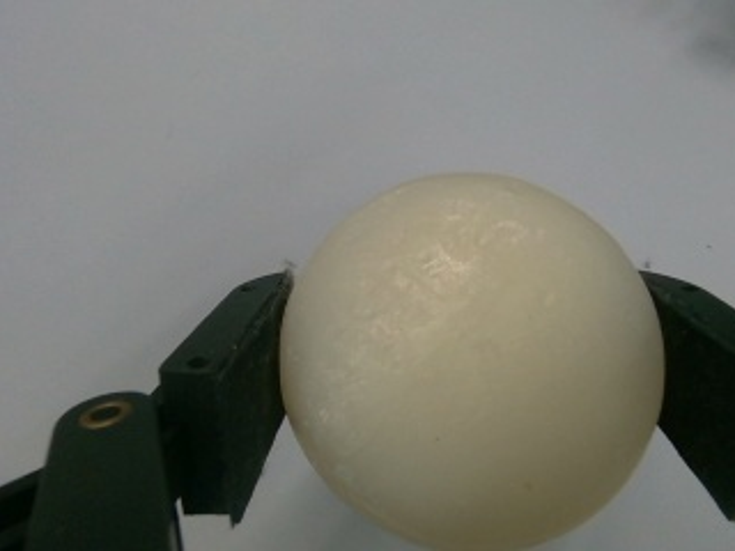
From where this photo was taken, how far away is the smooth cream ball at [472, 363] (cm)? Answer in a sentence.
Its depth is about 7.0 cm.

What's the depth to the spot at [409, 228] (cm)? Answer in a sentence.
The depth is 7.9 cm.

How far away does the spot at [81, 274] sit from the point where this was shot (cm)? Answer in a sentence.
It's about 19.2 cm away.

